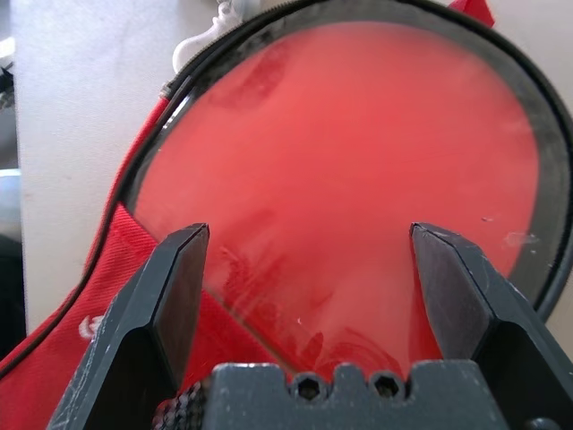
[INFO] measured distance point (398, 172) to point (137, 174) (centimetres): 11.8
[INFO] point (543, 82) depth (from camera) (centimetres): 14.3
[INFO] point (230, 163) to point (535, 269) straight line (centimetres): 12.5
